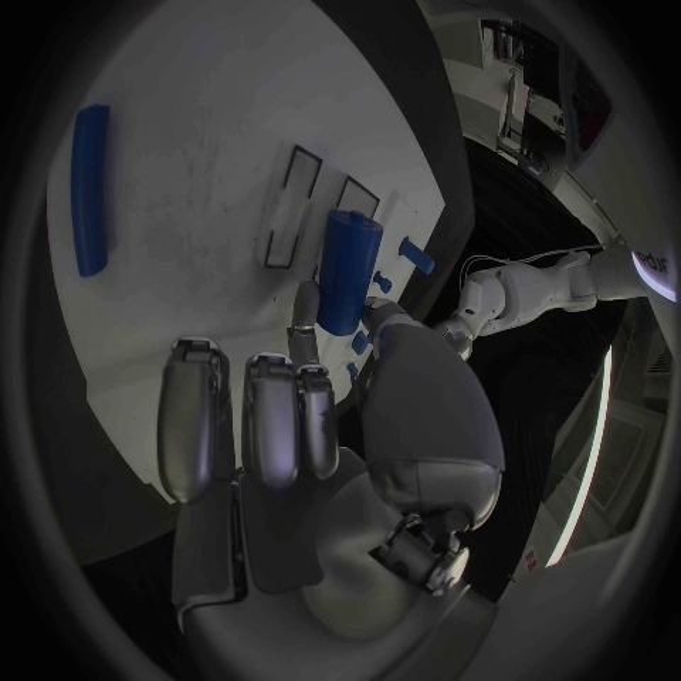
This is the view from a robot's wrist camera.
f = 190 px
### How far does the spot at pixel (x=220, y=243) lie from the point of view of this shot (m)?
About 0.09 m

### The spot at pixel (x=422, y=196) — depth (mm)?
About 197 mm

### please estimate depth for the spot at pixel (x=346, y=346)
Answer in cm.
About 27 cm

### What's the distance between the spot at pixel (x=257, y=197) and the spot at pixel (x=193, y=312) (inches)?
About 3 in

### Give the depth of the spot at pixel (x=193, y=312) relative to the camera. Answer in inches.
About 4 in

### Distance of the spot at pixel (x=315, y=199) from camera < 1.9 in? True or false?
False

